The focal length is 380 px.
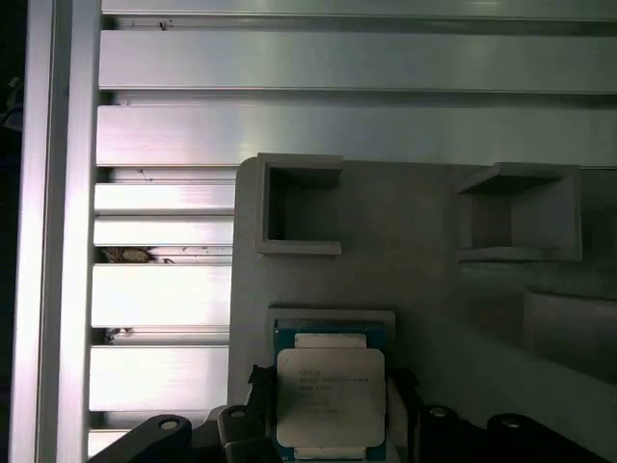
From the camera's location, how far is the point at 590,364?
0.145 metres

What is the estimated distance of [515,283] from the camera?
0.604 feet

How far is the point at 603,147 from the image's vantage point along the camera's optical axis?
7.68 inches

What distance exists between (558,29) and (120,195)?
243 millimetres

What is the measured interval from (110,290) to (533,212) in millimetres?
202

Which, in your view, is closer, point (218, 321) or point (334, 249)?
point (334, 249)

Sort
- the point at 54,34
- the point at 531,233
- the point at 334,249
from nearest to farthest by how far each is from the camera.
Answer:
the point at 334,249 < the point at 531,233 < the point at 54,34

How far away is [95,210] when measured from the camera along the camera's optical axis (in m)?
0.189

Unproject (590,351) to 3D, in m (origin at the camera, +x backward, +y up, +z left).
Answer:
(-0.145, -0.044, -0.108)

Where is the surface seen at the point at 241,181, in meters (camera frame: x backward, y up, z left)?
(-0.185, 0.026, 0.032)

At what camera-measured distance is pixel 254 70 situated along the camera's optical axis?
0.194 metres

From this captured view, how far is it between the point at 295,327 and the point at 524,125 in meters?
0.156

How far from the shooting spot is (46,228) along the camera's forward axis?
18.7 centimetres

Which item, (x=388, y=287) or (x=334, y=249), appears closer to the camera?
(x=334, y=249)

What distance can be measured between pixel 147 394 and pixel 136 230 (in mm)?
80

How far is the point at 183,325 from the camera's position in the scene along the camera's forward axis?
7.32 inches

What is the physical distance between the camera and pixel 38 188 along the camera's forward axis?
0.187 m

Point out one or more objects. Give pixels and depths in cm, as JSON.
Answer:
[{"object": "fixture", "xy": [415, 242], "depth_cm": 18.4}, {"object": "table", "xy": [337, 58], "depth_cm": 19.5}, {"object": "cpu", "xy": [330, 395], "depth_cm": 14.5}]
